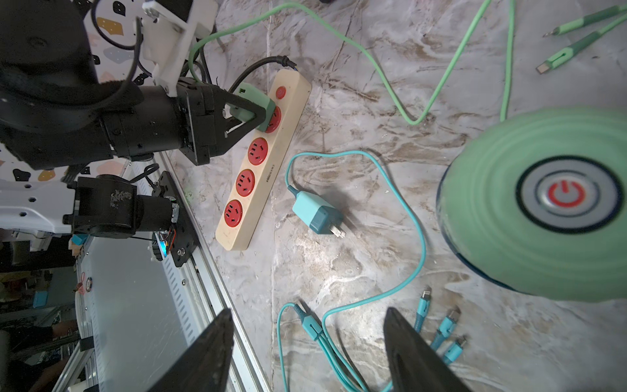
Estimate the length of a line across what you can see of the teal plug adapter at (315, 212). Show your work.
Physical size ≈ 6.4 cm
Opposite edges: (296, 198), (345, 235)
Size in the image = √((345 - 296)² + (235 - 198)²) = 61 px
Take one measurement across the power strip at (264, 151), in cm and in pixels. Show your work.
Physical size ≈ 25.0 cm
Opposite edges: (225, 249), (297, 72)
Size in the image = √((297 - 225)² + (249 - 72)²) = 191 px
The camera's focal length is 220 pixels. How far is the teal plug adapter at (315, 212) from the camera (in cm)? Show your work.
Distance = focal length · physical size / size in the image = 220 · 6.4 / 61 = 23.1 cm
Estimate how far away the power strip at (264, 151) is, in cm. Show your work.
Distance = focal length · physical size / size in the image = 220 · 25.0 / 191 = 28.8 cm
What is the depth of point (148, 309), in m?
0.453
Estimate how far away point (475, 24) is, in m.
0.208
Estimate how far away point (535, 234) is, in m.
0.089
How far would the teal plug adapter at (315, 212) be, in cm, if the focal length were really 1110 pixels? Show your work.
Distance = focal length · physical size / size in the image = 1110 · 6.4 / 61 = 116.5 cm
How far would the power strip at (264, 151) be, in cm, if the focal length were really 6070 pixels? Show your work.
Distance = focal length · physical size / size in the image = 6070 · 25.0 / 191 = 794.5 cm
